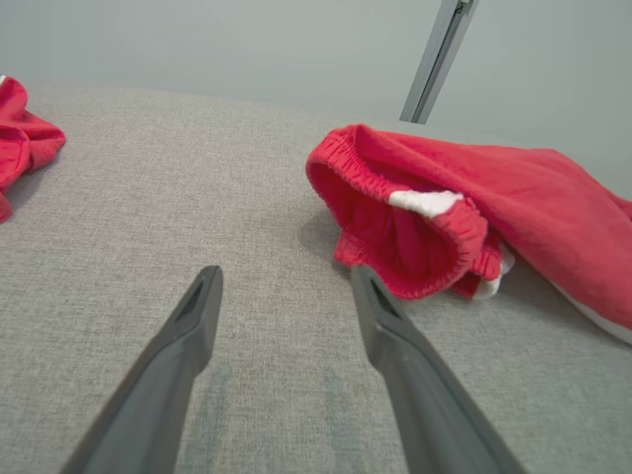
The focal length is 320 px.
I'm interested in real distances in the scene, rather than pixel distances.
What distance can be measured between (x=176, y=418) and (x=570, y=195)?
0.204m

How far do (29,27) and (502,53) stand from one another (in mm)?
882

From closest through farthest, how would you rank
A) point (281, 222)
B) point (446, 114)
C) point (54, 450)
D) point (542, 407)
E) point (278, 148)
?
1. point (54, 450)
2. point (542, 407)
3. point (281, 222)
4. point (278, 148)
5. point (446, 114)

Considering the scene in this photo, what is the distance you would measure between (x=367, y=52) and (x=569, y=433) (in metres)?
0.655

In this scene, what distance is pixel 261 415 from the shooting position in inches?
4.85

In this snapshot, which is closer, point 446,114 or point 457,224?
point 457,224

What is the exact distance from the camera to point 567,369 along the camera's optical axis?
0.165 m

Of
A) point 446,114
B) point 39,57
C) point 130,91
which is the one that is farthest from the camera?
point 446,114

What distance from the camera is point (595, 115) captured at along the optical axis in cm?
75.0

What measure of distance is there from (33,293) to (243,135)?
20.2 cm

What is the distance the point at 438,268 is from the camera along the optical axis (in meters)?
0.149

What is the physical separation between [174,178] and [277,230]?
0.086 m

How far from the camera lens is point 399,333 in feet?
0.248

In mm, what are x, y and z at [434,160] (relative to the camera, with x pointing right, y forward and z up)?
(58, 163, 37)

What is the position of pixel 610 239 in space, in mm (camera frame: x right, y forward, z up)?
(154, 173, -1)

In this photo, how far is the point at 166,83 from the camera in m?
0.618

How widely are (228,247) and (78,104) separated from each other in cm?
25.0

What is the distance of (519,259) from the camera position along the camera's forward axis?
0.713 ft

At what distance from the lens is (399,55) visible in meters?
0.639

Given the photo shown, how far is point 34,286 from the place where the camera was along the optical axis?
0.460ft

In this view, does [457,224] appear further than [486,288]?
No

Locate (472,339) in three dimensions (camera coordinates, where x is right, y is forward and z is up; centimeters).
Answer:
(7.9, 16.6, -5.2)
